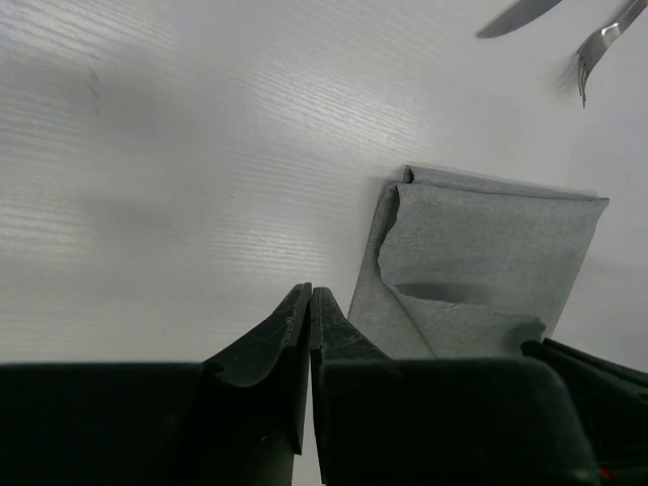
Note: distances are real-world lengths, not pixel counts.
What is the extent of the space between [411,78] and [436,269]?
14.5cm

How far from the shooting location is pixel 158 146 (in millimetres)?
202

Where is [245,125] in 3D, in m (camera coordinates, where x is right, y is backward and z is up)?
(-0.045, -0.217, 0.068)

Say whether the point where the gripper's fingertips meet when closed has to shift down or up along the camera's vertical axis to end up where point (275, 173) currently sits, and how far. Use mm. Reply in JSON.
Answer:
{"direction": "up", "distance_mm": 61}

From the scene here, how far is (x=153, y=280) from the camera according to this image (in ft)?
0.74

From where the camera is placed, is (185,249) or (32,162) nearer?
(32,162)

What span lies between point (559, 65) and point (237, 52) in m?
0.25

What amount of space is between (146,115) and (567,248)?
37.3cm

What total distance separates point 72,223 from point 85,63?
7.7 cm

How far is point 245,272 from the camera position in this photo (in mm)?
250

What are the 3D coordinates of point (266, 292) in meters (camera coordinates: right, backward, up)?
(-0.040, -0.262, -0.029)

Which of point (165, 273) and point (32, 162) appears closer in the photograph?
point (32, 162)

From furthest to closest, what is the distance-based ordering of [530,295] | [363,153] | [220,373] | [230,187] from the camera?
[530,295], [363,153], [230,187], [220,373]

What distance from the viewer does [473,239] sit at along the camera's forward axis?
318 millimetres

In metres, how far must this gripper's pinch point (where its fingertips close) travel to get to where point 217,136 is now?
0.11

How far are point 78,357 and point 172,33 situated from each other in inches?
7.20

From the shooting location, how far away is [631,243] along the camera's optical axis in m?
0.44

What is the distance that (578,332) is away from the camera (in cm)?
45.9

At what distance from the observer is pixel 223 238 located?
23.6 centimetres

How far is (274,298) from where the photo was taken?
266 mm

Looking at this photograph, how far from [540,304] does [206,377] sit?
1.406 feet

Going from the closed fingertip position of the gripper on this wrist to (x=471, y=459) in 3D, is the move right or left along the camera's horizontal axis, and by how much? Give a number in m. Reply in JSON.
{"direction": "right", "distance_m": 0.016}

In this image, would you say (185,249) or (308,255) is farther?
(308,255)

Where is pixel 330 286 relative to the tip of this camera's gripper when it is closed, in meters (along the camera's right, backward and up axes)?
(0.008, -0.133, -0.010)

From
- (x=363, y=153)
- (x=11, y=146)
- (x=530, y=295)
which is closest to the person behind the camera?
(x=11, y=146)

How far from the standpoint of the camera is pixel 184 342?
250 millimetres

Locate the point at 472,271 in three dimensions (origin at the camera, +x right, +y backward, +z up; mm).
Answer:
(123, -335, -20)
